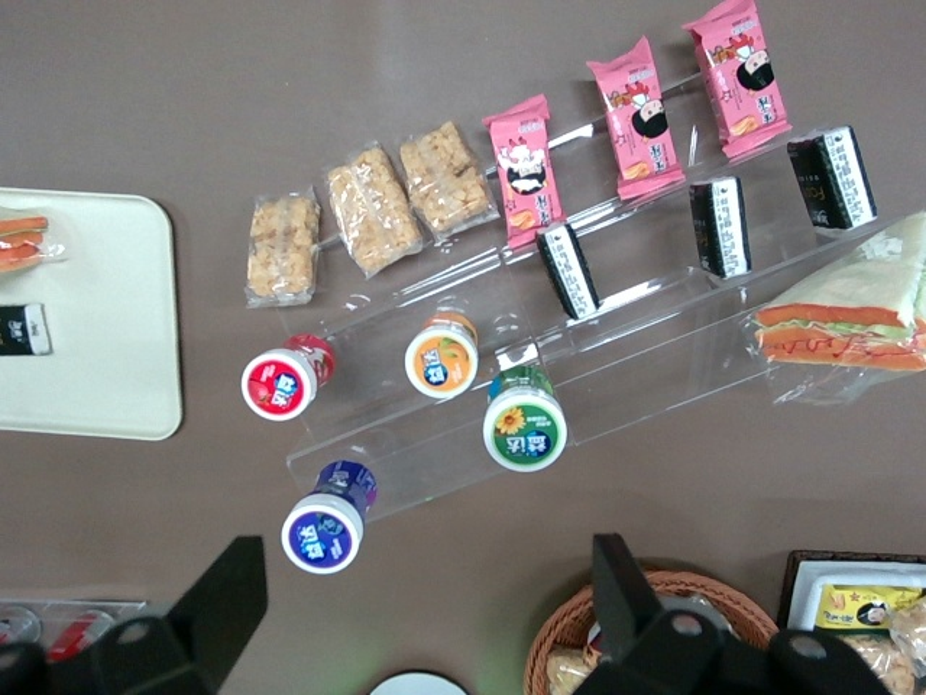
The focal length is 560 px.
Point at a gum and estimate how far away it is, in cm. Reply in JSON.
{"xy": [524, 426], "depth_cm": 36.6}
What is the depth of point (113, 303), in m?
0.597
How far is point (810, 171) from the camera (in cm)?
43.1
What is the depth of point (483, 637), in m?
0.667
